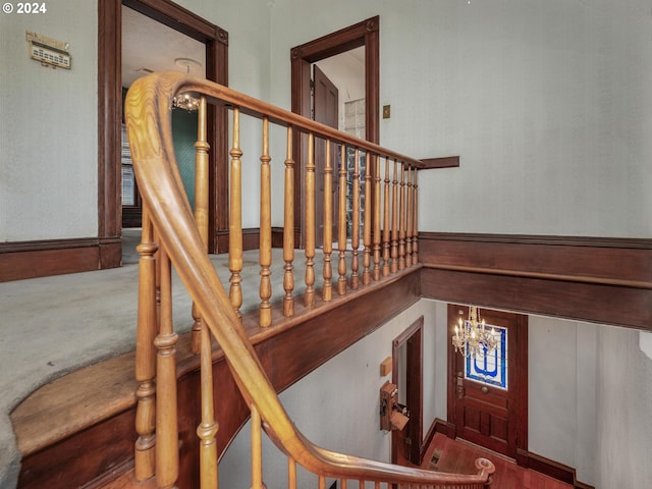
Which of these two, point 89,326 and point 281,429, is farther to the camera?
point 89,326

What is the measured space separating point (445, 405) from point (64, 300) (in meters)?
5.50

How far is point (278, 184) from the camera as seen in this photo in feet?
11.6

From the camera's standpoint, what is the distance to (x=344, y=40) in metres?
3.11

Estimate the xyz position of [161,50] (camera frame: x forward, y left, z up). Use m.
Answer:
(4.26, 2.17, 2.56)

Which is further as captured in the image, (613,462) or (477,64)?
(613,462)

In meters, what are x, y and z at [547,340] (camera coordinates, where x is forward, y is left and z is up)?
(4.48, -3.07, -1.34)

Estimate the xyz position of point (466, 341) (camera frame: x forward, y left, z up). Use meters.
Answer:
(4.89, -2.12, -1.47)

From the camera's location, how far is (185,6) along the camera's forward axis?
271cm

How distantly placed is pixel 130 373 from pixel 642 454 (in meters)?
3.30

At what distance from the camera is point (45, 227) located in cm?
196

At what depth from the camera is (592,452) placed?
409cm

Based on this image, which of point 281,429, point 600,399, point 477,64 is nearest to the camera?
point 281,429

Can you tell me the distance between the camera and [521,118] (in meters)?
2.30

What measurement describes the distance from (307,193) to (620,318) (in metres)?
2.11

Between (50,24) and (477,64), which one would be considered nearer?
(50,24)

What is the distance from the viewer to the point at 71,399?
67 centimetres

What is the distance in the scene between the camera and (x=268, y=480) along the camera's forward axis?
7.22ft

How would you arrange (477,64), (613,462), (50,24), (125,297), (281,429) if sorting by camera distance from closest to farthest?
(281,429), (125,297), (50,24), (477,64), (613,462)

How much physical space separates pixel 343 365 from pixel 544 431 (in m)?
3.64

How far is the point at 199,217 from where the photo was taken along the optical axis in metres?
0.81

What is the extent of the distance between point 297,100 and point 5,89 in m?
2.26

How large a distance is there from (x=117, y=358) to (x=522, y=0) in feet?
10.4
